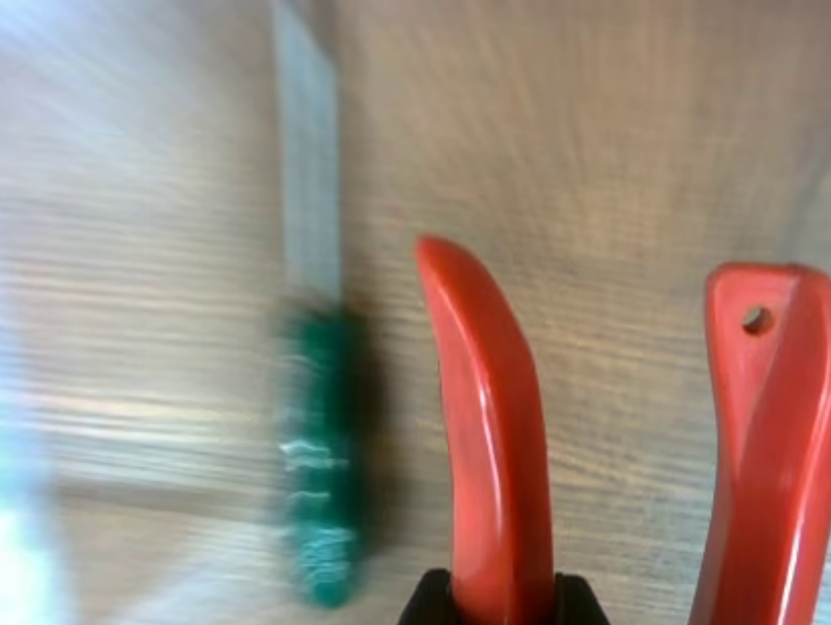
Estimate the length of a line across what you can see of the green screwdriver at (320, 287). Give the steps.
Real span ≈ 12.7 cm
Edges: (317, 38), (325, 605)
Apparent span = √((325 - 317)² + (605 - 38)²) = 567 px
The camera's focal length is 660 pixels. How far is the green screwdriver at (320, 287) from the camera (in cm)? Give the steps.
Distance = focal length × real span / apparent span = 660 × 12.7 / 567 = 14.8 cm
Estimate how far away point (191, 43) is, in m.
0.122
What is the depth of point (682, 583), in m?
0.161
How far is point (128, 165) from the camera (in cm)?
13.1
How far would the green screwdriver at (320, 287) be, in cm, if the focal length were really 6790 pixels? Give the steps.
Distance = focal length × real span / apparent span = 6790 × 12.7 / 567 = 152.1 cm
